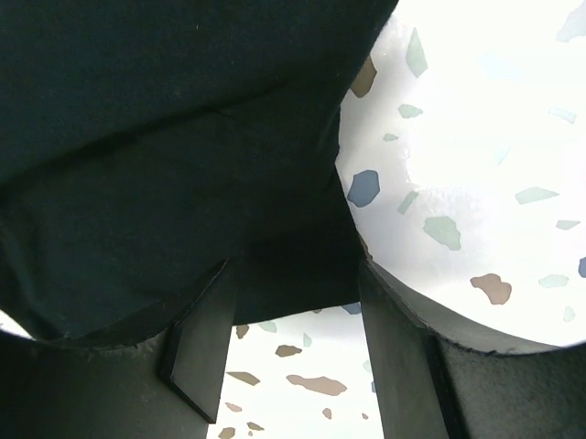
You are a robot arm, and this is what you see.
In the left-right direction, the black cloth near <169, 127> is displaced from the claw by 0.049 m to the left.
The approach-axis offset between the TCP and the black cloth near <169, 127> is 0.036 m.
